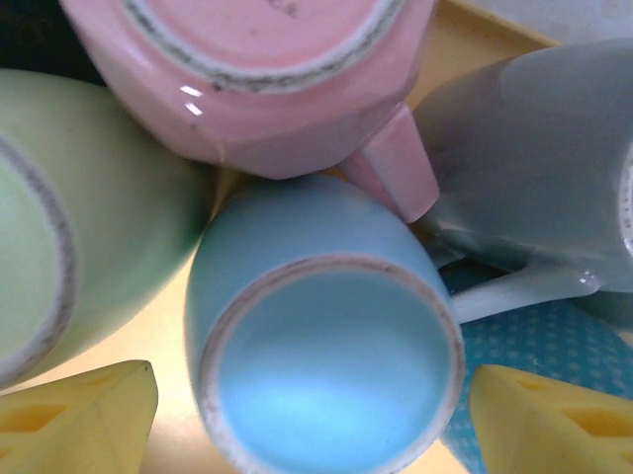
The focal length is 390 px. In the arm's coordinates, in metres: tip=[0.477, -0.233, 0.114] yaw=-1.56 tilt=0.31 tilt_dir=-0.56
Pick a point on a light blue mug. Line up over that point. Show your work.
Light blue mug: pixel (331, 365)
Spot straight below the gripper: (313, 382)
Error right in the image ≈ 0.002 m
Error up in the image ≈ 0.011 m
Image right, in the arm's axes = (cos(yaw), sin(yaw)) = (cos(-1.56), sin(-1.56)) = (0.011, -1.000)
Image up, in the arm's axes = (-sin(yaw), cos(yaw)) = (1.000, 0.011)
Move = error right * image right + error up * image up = 0.002 * (0.011, -1.000) + 0.011 * (1.000, 0.011) = (0.011, -0.002) m
Goal = tip + move = (0.477, -0.233) + (0.011, -0.002) = (0.488, -0.235) m
Length of the move = sqrt(0.011^2 + (-0.002)^2) = 0.011 m
Lined up already (within 0.02 m)? 0.011 < 0.02, so yes
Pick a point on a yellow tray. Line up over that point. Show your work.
Yellow tray: pixel (475, 39)
Spot straight below the gripper: (313, 382)
Error right in the image ≈ 0.086 m
Error up in the image ≈ 0.106 m
Image right, in the arm's axes = (cos(yaw), sin(yaw)) = (cos(-1.56), sin(-1.56)) = (0.011, -1.000)
Image up, in the arm's axes = (-sin(yaw), cos(yaw)) = (1.000, 0.011)
Move = error right * image right + error up * image up = 0.086 * (0.011, -1.000) + 0.106 * (1.000, 0.011) = (0.107, -0.085) m
Goal = tip + move = (0.477, -0.233) + (0.107, -0.085) = (0.584, -0.318) m
Length of the move = sqrt(0.107^2 + (-0.085)^2) = 0.137 m
Lined up already (within 0.02 m)? 0.137 >= 0.02, so no
